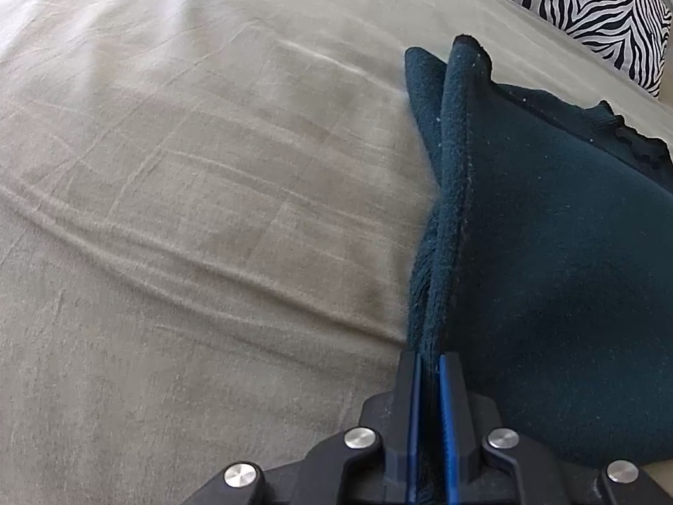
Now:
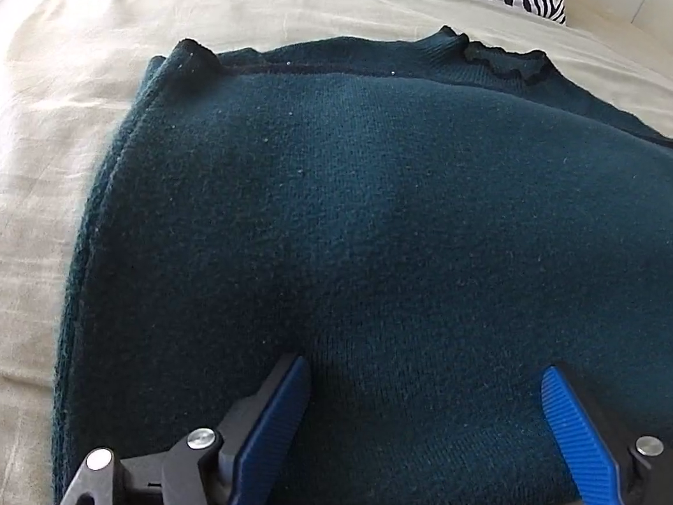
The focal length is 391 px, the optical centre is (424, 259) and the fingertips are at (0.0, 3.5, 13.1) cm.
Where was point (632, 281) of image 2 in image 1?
out of view
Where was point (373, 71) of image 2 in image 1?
[574, 133]
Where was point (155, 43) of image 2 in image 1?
[375, 24]
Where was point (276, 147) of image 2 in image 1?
[547, 186]
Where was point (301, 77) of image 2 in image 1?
[539, 121]
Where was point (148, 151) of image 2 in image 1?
[482, 163]
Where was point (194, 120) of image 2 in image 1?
[494, 139]
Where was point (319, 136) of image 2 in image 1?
[566, 184]
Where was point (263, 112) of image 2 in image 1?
[530, 149]
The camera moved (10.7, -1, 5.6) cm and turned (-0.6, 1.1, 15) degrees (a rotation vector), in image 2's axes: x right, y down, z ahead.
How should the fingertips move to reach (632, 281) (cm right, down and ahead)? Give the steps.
Same point in image 1: out of view, so can't triangulate
Estimated depth ≈ 15.5 cm
Right of the camera ≈ 9.2 cm
Down from the camera ≈ 1.0 cm
From the fingertips = (right, down, depth) − fingertips = (9.2, 1.0, 15.5) − (0.0, 3.5, 13.1) = (9.2, -2.5, 2.4) cm
Between the fingers? no
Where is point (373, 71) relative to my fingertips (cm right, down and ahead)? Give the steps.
Same point in image 1: (574, 133)
Lens distortion: too large to triangulate
Estimated depth ≈ 21.3 cm
Right of the camera ≈ -3.1 cm
Down from the camera ≈ -11.2 cm
From the fingertips = (right, down, depth) − fingertips = (-3.1, -11.2, 21.3) − (0.0, 3.5, 13.1) = (-3.1, -14.7, 8.2) cm
Between the fingers? no
